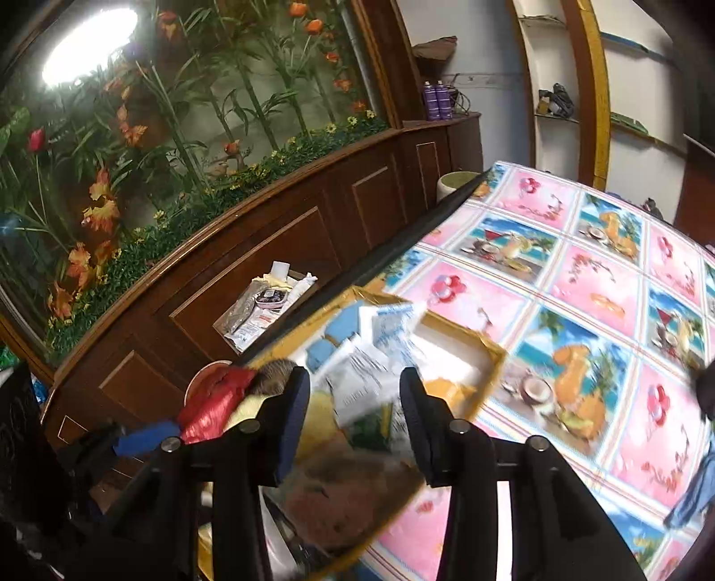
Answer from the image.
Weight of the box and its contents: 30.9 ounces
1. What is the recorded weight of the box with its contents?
30.9 ounces
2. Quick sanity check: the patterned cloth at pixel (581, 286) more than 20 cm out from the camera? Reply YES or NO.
YES
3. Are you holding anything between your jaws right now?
No, the two black jaws are open and don't appear to be holding anything.
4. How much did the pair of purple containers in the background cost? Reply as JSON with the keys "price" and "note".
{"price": null, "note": "The price can't be told from the photo."}
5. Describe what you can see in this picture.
A box filled with assorted packets and other items sits by a table with a colourful fruit-and-flower covering, next to a curved wood-panelled wall topped by a window with artificial-looking plants.
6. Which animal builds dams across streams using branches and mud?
The beaver
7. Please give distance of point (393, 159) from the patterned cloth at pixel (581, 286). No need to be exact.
approximately 113 cm
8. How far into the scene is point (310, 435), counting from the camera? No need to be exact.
approximately 18 cm
